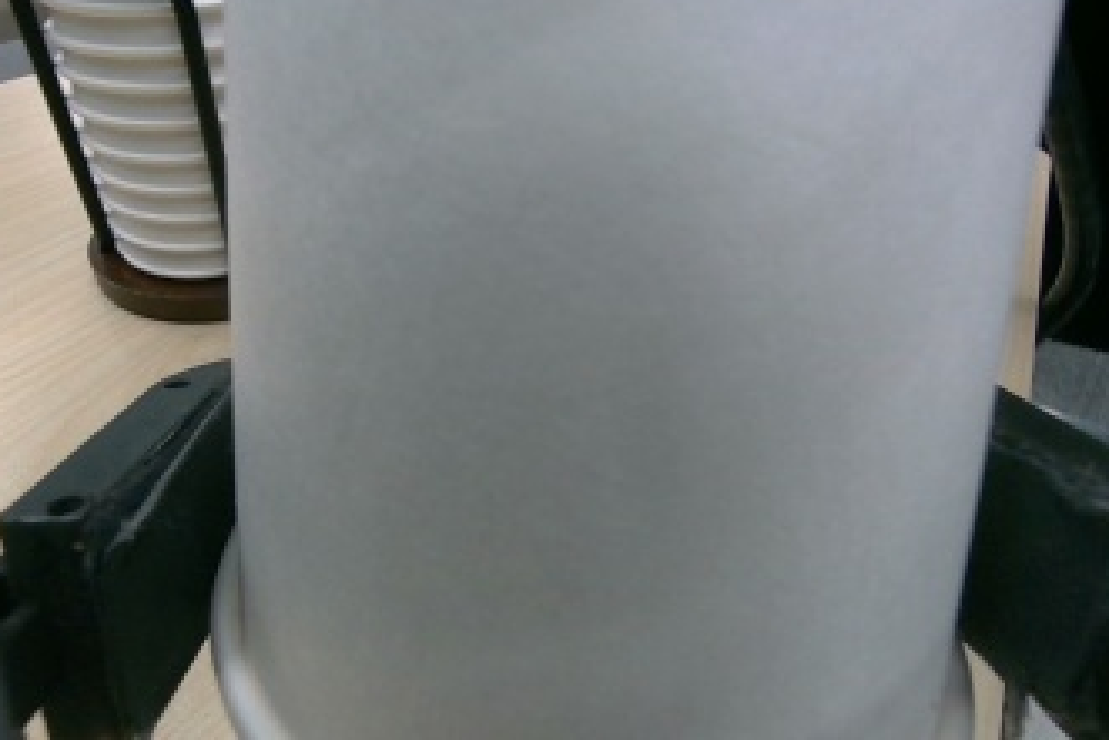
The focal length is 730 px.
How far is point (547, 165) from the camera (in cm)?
4.7
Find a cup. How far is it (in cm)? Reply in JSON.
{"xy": [614, 339], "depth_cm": 4.9}
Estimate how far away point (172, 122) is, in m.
0.240
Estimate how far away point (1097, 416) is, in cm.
105.5
